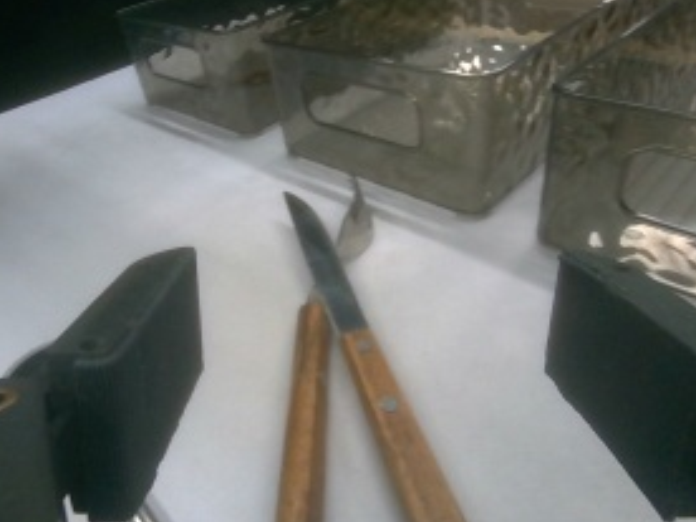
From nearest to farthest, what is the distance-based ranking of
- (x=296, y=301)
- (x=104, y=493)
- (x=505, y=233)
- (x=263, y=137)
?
(x=104, y=493) < (x=296, y=301) < (x=505, y=233) < (x=263, y=137)

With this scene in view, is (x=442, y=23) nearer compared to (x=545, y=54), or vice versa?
(x=545, y=54)

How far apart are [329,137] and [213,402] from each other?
0.582ft

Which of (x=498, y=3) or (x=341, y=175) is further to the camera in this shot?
(x=498, y=3)

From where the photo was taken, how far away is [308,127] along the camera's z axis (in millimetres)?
336

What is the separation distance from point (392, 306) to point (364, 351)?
0.042m

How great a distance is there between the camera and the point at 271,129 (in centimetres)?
40.0

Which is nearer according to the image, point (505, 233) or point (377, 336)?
point (377, 336)

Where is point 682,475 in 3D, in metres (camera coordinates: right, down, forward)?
(0.043, 0.028, 0.073)

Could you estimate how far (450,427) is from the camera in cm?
19.3

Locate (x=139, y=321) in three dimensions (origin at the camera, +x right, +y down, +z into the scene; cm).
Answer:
(-2.8, 0.8, 7.2)

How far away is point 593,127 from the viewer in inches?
8.38

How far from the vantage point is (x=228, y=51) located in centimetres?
35.4

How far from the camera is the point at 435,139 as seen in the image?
271 mm

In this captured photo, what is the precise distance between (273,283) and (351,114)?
0.118 m

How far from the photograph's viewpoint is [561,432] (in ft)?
0.618

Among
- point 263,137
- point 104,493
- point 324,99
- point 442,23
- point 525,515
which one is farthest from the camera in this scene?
point 442,23

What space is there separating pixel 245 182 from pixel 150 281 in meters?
0.269

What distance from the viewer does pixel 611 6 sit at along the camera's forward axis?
30.9cm

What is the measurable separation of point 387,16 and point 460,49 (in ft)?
0.354

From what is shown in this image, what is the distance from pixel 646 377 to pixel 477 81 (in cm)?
18.7

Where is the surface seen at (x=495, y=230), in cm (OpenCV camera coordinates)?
(7.4, -1.5, 27.9)

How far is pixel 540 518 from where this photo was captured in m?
0.167
